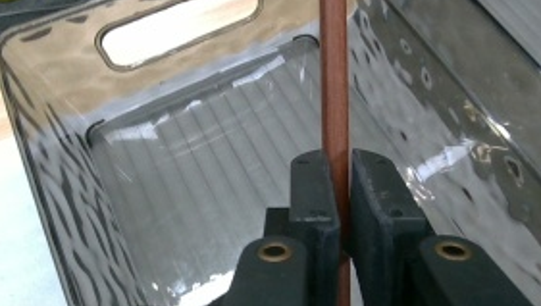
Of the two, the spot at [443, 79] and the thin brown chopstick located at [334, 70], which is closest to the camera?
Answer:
The thin brown chopstick located at [334, 70]
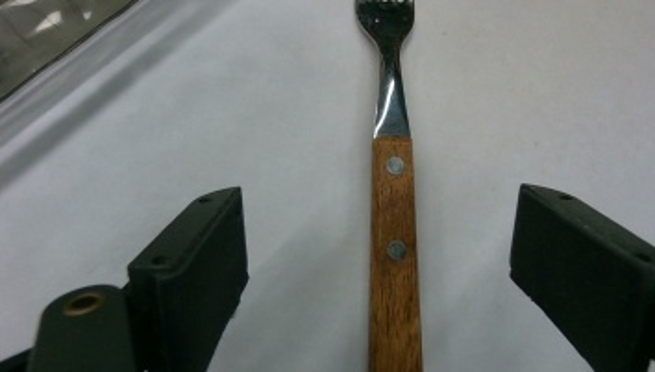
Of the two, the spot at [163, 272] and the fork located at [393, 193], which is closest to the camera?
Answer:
The spot at [163, 272]
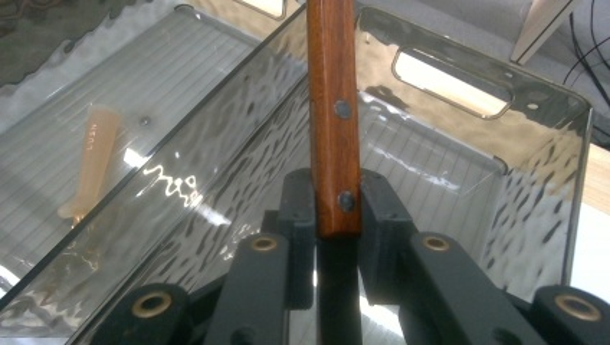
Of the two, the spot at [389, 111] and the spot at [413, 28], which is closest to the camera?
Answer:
The spot at [413, 28]
